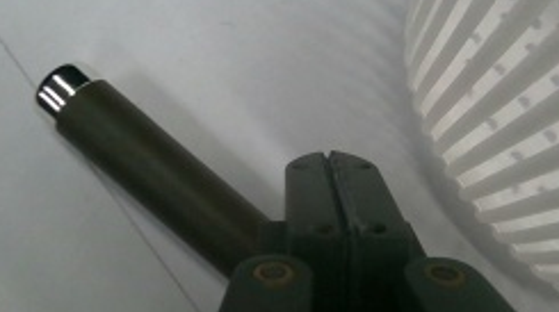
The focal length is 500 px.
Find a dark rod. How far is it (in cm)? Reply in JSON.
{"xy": [106, 128], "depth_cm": 12.5}
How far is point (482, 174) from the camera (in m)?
0.112
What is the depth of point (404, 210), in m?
0.138
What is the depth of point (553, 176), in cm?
8.6
